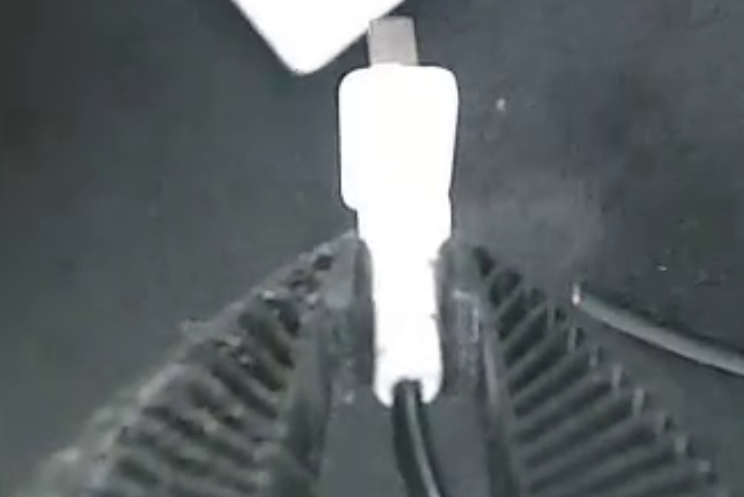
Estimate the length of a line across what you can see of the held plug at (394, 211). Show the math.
Actual size ≈ 1.3 cm
Endpoints: (355, 211), (452, 211)
Size in pixels = 452 − 355 = 97 px
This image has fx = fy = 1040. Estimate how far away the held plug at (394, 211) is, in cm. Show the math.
Distance = focal length × actual size ÷ size in pixels = 1040 × 1.3 ÷ 97 = 13.9 cm
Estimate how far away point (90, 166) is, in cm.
20.5
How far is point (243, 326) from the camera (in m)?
0.11
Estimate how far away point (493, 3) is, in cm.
20.4
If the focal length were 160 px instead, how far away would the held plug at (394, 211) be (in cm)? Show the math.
Distance = focal length × actual size ÷ size in pixels = 160 × 1.3 ÷ 97 = 2.1 cm
